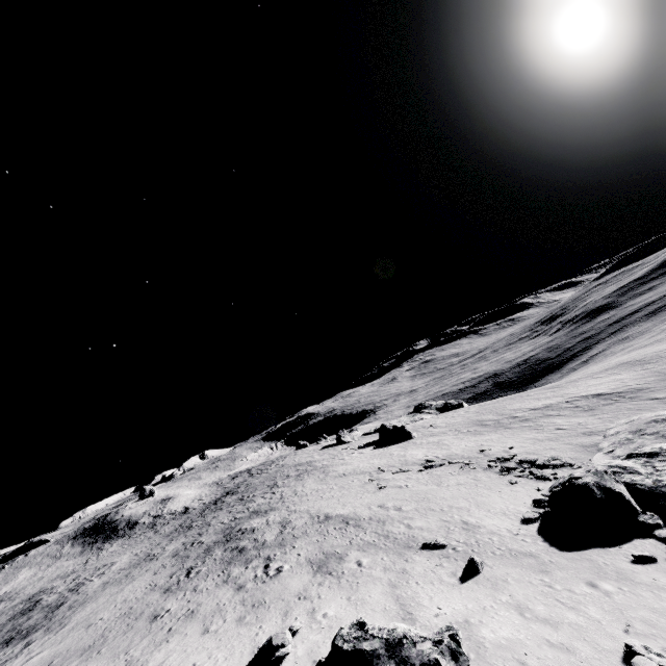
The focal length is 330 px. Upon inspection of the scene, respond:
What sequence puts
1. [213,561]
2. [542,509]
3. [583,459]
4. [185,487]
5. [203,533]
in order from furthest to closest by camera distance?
[185,487] → [203,533] → [583,459] → [213,561] → [542,509]

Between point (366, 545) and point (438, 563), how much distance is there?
4257 millimetres

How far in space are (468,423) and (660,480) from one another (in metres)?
32.4

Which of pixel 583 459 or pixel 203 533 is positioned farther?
pixel 203 533

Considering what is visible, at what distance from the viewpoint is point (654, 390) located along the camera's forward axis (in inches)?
1409

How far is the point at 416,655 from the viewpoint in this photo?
300 inches

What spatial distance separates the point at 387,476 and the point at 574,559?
1828 centimetres

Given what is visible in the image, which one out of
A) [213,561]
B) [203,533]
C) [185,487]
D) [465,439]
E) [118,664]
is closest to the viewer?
[118,664]

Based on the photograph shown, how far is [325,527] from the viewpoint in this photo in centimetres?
2073

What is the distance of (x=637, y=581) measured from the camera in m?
10.7

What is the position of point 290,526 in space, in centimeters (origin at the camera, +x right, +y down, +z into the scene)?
(-290, 1328, 2291)

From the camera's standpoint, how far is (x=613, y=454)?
2311 cm

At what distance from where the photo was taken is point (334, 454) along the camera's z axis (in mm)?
48219

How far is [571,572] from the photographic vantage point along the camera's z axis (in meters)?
11.5

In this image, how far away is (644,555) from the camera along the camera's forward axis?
11789mm

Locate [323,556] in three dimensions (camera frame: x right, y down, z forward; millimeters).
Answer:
(-494, 11154, 16641)

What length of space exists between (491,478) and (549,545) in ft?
36.4

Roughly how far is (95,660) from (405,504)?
16.7m

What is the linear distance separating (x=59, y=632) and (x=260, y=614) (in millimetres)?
17839

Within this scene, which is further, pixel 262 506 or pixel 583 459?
pixel 262 506

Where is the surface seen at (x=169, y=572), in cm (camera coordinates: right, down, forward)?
(-1139, 1667, 2314)

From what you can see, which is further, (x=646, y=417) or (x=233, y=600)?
(x=646, y=417)

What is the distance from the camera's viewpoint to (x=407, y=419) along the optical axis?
228ft
